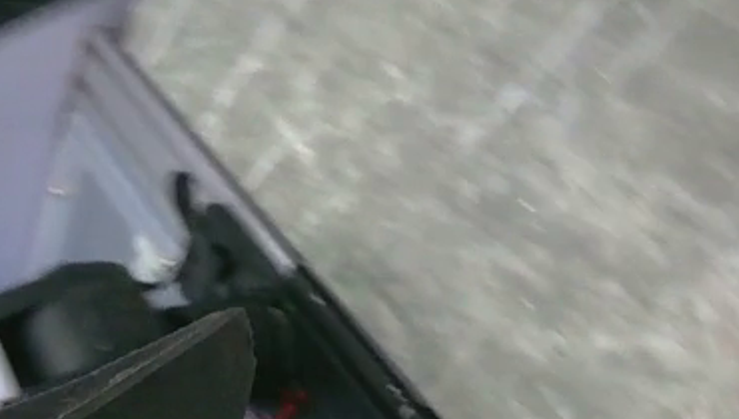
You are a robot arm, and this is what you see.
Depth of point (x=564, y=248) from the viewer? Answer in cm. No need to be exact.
37 cm
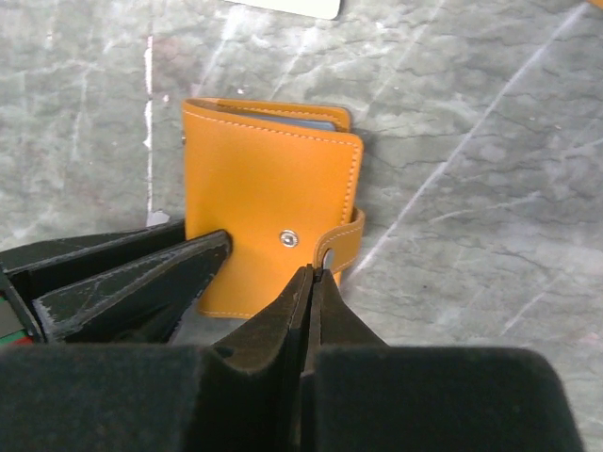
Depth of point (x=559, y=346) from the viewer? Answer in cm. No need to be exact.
19 cm
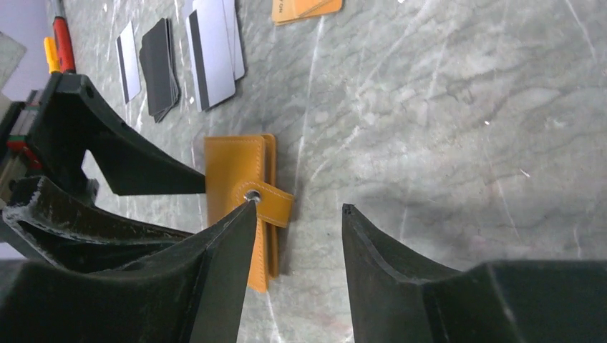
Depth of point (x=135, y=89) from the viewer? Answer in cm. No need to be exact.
36 cm
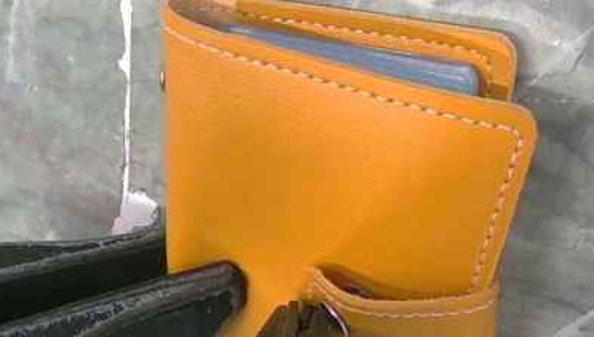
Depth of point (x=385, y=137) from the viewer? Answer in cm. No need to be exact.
12 cm
